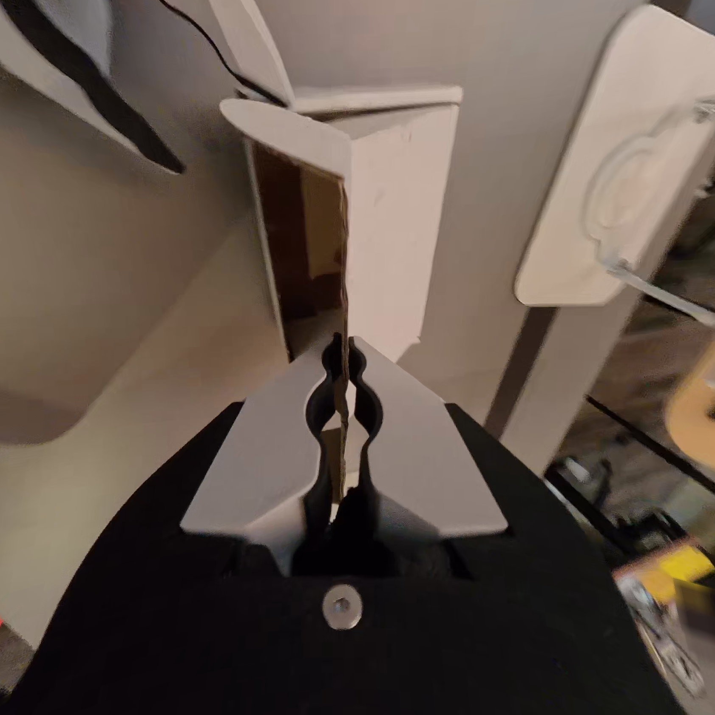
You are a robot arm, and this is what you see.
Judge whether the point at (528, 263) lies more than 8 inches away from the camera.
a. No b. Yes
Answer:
b.
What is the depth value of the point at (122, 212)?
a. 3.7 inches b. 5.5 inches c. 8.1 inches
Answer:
c.
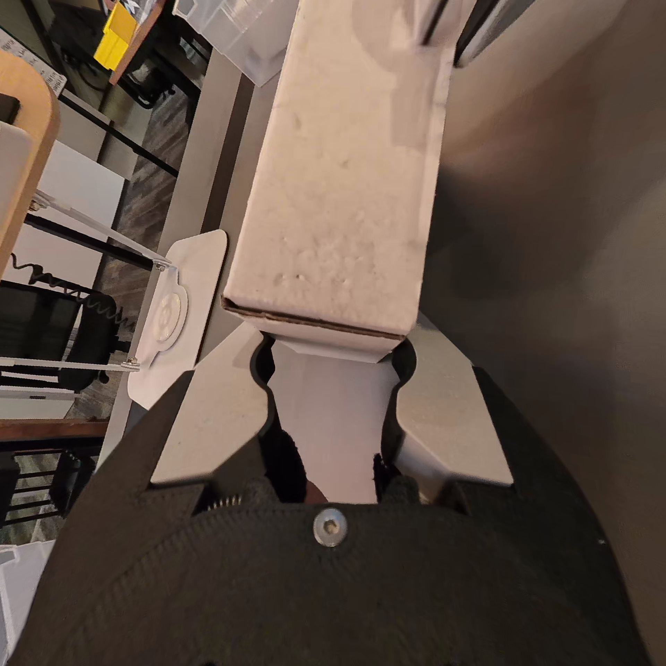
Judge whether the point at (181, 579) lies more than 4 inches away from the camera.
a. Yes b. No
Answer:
b.
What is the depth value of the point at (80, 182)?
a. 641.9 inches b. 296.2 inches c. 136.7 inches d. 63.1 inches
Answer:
c.
